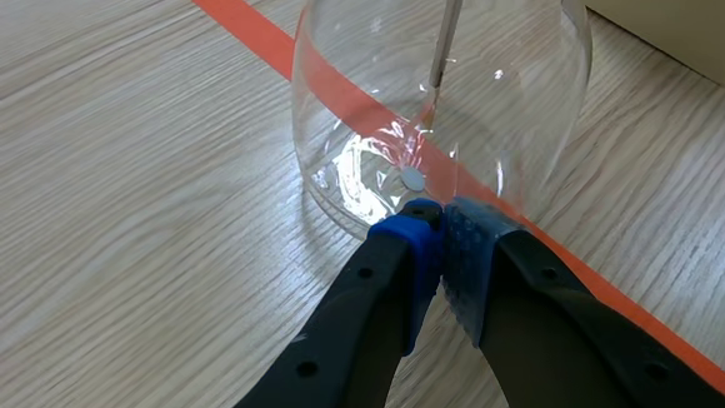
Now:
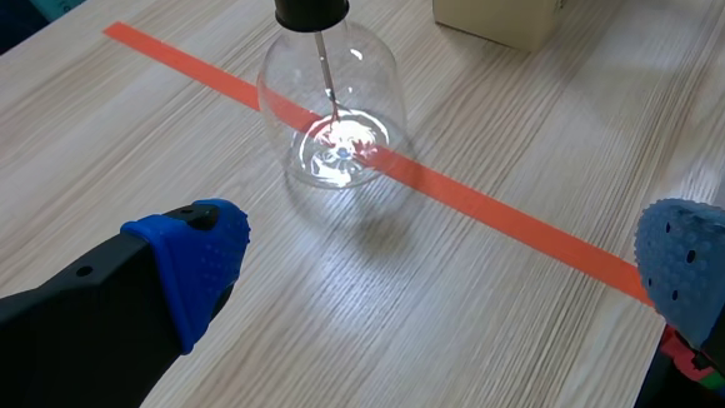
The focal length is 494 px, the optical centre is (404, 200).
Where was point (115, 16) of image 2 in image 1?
out of view
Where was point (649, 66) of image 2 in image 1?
out of view
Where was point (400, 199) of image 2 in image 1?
hidden
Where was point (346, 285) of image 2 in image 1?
out of view
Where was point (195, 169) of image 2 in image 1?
[141, 145]
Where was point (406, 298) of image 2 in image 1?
out of view
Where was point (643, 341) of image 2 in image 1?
out of view
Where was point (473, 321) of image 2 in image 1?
out of view
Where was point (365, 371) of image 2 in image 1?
out of view
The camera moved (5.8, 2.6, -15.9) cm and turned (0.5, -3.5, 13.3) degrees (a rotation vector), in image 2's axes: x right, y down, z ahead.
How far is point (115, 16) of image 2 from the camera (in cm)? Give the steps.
Same point in image 1: out of view, so can't triangulate
Estimated depth ~ 47.8 cm
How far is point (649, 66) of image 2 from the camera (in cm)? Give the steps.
Same point in image 1: out of view, so can't triangulate
Estimated depth ~ 38.3 cm
